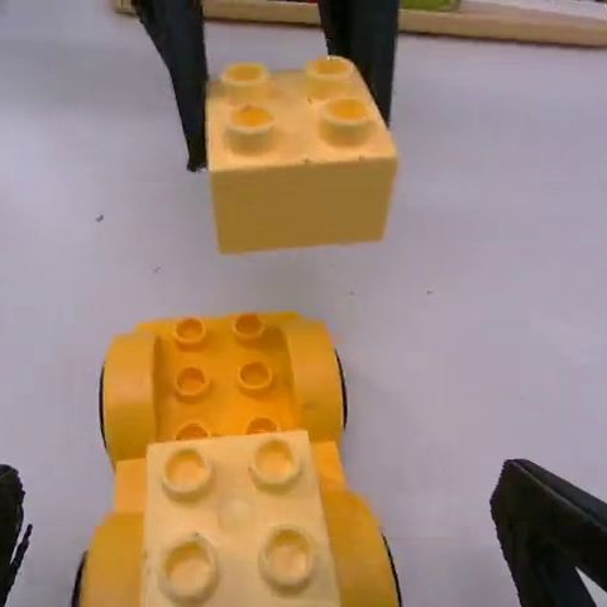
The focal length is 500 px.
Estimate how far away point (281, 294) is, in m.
0.177
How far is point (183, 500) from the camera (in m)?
0.089
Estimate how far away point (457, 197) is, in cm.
21.7
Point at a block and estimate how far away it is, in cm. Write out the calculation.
Pixel: (300, 190)
Opposite edges: (208, 160), (395, 144)
Size in the image = sqrt((395 - 208)^2 + (160 - 144)^2) = 188 px
Actual size ≈ 3.2 cm
Depth = focal length * actual size / size in the image = 500 * 3.2 / 188 = 8.5 cm
